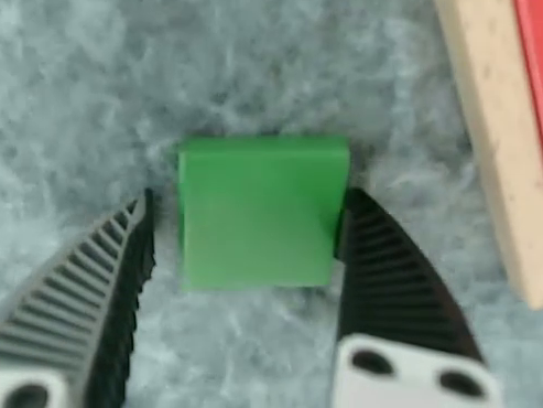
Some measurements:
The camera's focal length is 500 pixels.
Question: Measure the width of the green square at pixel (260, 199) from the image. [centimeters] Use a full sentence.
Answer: The green square at pixel (260, 199) measures 3.4 cm across.

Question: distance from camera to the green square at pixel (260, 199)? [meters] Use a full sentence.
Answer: Measured from the camera, the green square at pixel (260, 199) is 0.105 m away.

